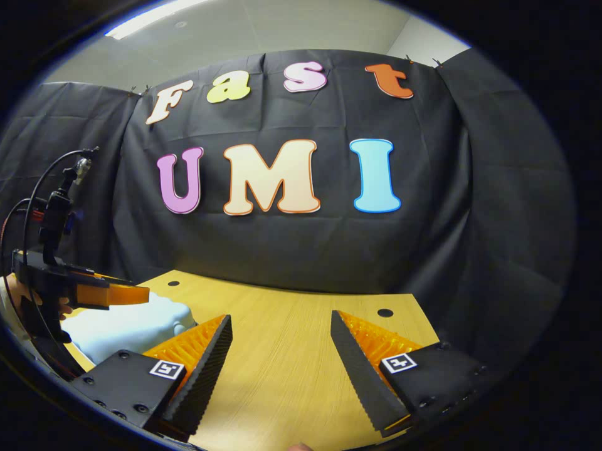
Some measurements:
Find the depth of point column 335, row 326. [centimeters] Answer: 14.0 centimeters
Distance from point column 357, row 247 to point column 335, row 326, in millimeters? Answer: 598 millimeters
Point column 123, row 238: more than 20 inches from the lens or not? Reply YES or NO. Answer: YES
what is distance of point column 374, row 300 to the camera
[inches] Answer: 26.3 inches
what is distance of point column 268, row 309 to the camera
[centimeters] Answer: 61.2 centimeters
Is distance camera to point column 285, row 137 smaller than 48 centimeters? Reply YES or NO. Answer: NO
